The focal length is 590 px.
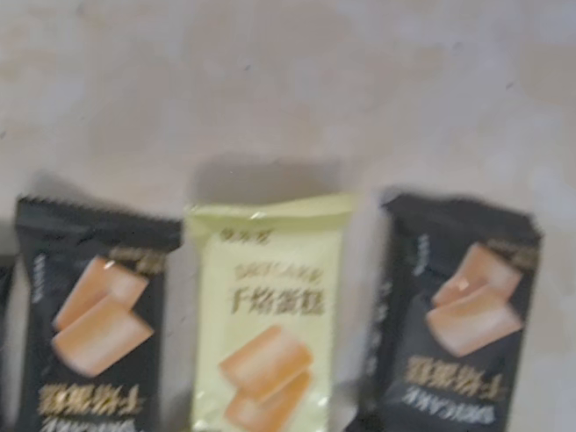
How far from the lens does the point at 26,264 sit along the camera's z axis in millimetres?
170

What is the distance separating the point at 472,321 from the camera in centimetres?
20.4

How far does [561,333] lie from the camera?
8.95 inches

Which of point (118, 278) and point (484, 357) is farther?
point (484, 357)

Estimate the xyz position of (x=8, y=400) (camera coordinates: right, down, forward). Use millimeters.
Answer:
(-89, 55, 180)

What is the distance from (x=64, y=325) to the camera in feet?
0.566

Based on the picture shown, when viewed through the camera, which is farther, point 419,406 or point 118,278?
point 419,406

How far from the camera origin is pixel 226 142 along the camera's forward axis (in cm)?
19.6

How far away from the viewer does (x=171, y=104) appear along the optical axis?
19.0cm

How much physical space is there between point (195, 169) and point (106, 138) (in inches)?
1.22

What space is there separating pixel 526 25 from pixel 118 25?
135 millimetres

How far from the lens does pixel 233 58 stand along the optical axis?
19.4cm

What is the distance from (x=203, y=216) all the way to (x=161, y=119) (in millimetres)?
33

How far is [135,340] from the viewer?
179mm

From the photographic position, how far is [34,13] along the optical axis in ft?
0.577

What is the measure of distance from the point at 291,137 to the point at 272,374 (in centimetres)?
7.0

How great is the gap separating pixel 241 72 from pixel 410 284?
0.267ft

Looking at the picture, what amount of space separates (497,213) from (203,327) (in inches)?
4.03

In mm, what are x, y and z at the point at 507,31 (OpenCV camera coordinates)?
(70, -58, 211)

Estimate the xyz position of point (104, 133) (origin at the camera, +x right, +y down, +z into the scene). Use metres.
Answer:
(-0.061, -0.025, 0.185)
